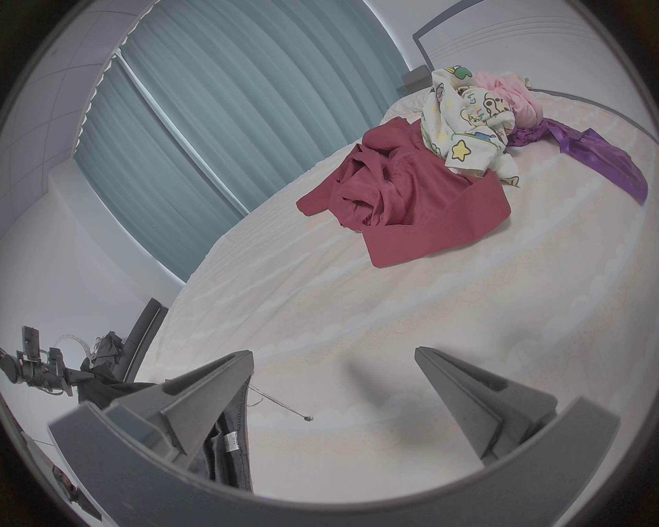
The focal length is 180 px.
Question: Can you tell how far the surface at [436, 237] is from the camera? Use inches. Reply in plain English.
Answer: The distance between the lens and the surface at [436, 237] is 5.4 inches.

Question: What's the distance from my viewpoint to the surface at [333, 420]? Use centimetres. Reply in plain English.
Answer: The distance between the lens and the surface at [333, 420] is 10.5 centimetres.

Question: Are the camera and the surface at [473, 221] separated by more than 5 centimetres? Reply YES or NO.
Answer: YES

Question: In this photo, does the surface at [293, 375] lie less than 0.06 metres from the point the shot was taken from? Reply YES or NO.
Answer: NO

